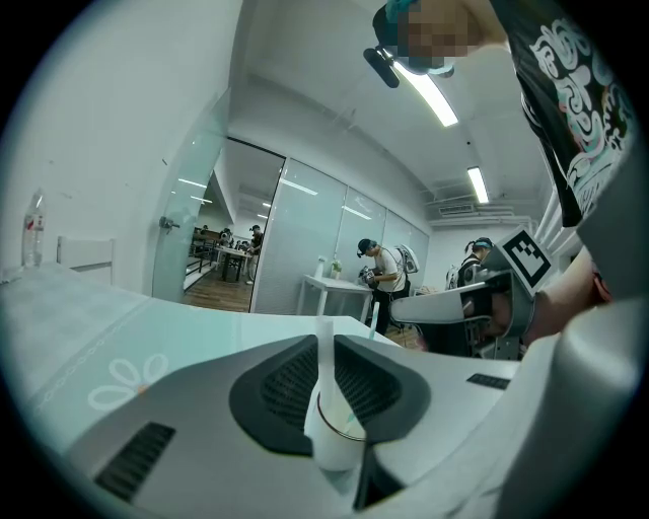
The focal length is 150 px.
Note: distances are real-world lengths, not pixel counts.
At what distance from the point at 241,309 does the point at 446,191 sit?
198.48 inches

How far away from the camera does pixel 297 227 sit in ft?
6.66

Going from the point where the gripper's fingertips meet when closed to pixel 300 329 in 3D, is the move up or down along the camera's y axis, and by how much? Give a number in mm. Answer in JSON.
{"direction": "down", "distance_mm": 160}

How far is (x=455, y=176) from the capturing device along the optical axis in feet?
8.03

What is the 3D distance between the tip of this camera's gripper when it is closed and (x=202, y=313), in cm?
42.4

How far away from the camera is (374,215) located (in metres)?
2.73

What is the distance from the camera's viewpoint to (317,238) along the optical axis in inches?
86.09

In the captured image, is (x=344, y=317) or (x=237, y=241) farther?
(x=237, y=241)

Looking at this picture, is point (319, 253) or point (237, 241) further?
point (237, 241)

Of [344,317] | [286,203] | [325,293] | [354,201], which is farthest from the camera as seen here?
[354,201]

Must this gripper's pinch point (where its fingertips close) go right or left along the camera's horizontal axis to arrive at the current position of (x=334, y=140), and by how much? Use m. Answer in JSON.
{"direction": "right", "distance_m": 0.175}

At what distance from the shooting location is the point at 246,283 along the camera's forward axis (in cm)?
351.0

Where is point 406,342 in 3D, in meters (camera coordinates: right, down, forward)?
(1.304, 1.317, 2.067)

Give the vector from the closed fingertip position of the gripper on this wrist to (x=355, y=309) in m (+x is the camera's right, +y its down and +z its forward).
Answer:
(0.550, 0.833, 2.443)

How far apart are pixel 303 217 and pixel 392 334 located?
7.919 feet

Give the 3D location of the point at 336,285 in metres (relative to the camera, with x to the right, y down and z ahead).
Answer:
(0.143, 0.296, 1.677)

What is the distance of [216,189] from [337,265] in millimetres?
2631

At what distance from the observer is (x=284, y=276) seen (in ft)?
6.50

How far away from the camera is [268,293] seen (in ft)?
6.19

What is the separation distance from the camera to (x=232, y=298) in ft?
7.66

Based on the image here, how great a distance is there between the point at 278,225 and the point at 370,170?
208.3cm

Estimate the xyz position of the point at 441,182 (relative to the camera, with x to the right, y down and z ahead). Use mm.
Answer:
(2740, -1761, 2814)

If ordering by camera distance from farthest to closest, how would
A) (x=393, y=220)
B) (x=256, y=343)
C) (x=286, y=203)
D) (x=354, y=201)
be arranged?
(x=393, y=220), (x=354, y=201), (x=286, y=203), (x=256, y=343)

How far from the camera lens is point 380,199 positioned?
9.171 feet

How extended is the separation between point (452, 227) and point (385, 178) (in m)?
2.63

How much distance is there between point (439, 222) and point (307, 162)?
3.88m

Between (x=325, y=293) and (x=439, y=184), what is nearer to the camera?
(x=325, y=293)
